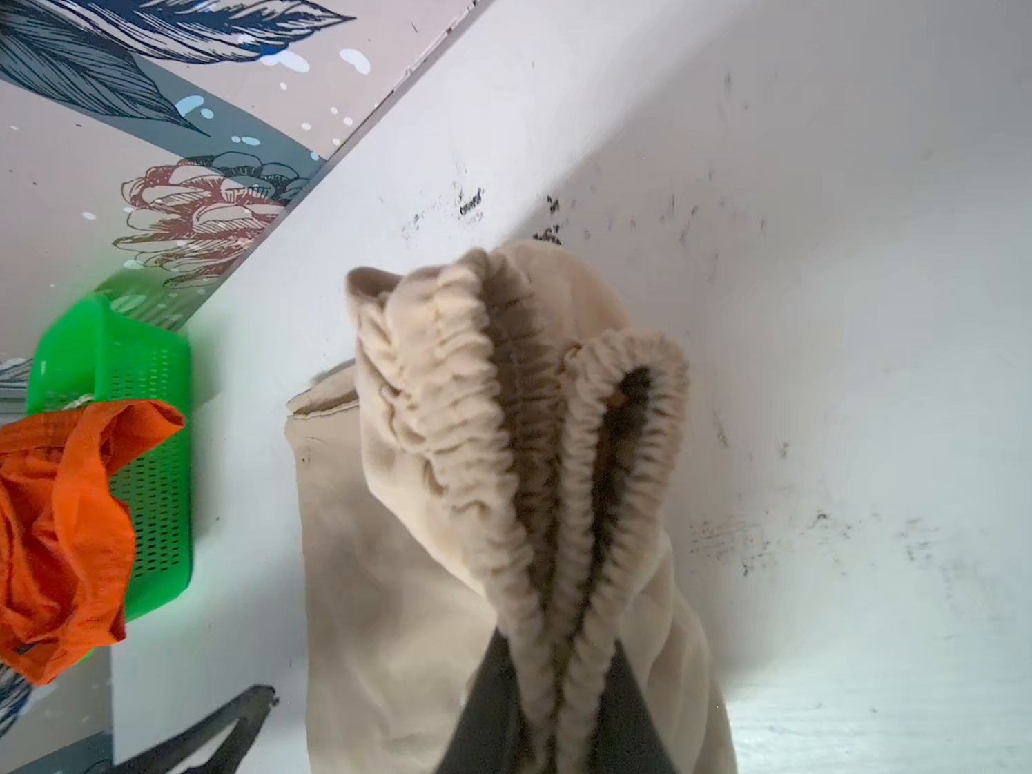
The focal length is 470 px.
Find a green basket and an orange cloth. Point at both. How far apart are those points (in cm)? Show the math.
Green basket: at (99, 354), depth: about 50.2 cm
Orange cloth: at (63, 529), depth: about 46.9 cm
Difference across the image: about 16.6 cm
Depth difference = 50.2 - 46.9 = 3.3 cm
Distance = sqrt(difference across the image^2 + depth difference^2) = sqrt(16.6^2 + 3.3^2) = 16.9 cm
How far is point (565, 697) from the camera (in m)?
0.069
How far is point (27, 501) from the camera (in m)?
0.563
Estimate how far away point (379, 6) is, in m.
0.408
